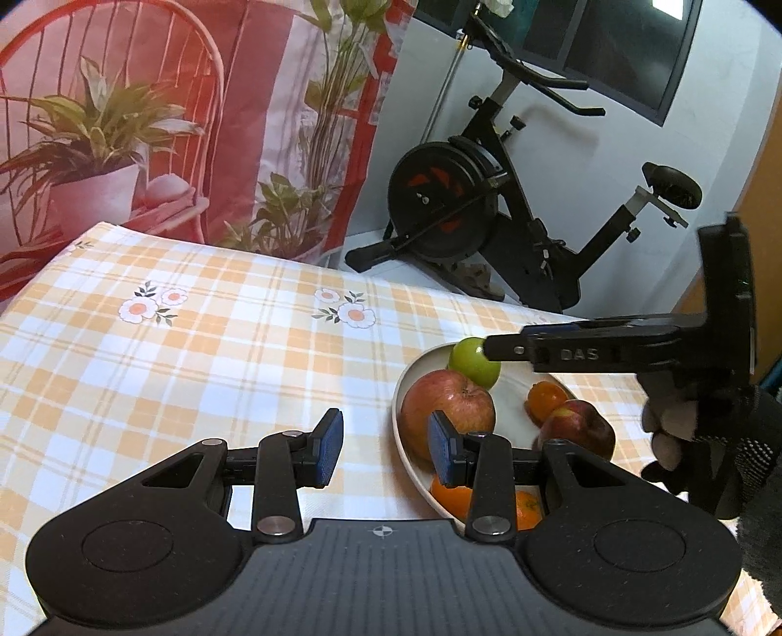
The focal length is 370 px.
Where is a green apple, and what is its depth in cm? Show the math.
Location: (465, 358)
Opposite edges: (453, 347), (500, 372)
Span in pixels = sqrt((500 - 453)**2 + (372 - 347)**2) = 53 px
Real span ~ 4.4 cm
Distance from the camera = focal length * real span / span in pixels = 370 * 4.4 / 53 = 30.7 cm
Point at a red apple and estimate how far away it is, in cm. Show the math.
Location: (449, 392)
Opposite edges: (399, 433), (485, 389)
Span in pixels = sqrt((485 - 399)**2 + (433 - 389)**2) = 97 px
Real span ~ 6.4 cm
Distance from the camera = focal length * real span / span in pixels = 370 * 6.4 / 97 = 24.4 cm
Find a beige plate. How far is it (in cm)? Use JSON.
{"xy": [517, 376], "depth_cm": 33.5}
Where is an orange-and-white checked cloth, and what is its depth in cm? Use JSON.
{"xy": [140, 347], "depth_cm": 25.0}
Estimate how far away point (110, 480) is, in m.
0.166
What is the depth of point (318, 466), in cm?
9.9
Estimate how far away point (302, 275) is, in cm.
39.2
